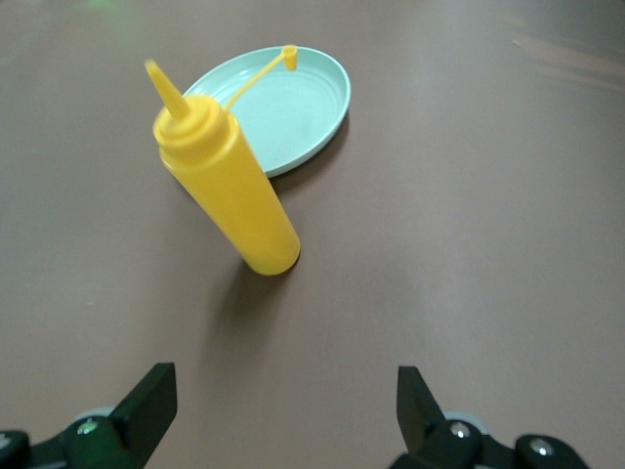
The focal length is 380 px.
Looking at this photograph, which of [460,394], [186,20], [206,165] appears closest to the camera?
[206,165]

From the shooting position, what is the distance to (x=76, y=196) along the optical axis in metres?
0.420

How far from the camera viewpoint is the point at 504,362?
238 mm

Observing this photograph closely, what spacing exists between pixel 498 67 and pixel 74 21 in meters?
0.724

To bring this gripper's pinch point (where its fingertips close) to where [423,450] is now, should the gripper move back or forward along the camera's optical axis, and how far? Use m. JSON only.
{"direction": "back", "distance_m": 0.071}

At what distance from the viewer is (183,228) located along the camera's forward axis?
0.359 metres

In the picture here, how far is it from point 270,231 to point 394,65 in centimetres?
26.6

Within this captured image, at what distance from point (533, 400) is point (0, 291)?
0.467 m

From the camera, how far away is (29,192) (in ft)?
1.456

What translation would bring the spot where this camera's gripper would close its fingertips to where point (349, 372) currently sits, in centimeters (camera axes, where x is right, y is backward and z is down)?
(3.4, -9.1, 3.3)

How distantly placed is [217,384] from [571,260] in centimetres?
26.5

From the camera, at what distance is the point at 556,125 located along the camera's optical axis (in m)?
0.325

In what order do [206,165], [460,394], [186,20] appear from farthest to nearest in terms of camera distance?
[186,20]
[460,394]
[206,165]

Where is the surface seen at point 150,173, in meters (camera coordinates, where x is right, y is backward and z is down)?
(-0.180, -0.413, -0.069)

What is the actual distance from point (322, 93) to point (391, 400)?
308 mm

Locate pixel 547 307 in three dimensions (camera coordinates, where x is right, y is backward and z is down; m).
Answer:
(0.155, -0.249, 0.047)

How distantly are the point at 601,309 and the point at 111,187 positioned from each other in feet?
1.497

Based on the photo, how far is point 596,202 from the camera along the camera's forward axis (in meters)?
0.280

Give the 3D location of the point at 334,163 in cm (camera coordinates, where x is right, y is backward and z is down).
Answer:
(1.8, -35.8, -6.8)

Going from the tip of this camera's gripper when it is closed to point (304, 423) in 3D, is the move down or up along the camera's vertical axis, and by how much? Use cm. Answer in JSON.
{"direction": "down", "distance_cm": 6.2}

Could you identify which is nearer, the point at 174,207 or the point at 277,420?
the point at 277,420

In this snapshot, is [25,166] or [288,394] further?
[25,166]

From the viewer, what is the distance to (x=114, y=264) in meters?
0.355

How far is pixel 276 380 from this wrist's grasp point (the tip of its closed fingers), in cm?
10.8

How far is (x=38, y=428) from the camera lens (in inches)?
11.22

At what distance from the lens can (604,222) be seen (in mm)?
271

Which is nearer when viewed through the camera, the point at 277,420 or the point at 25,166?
the point at 277,420
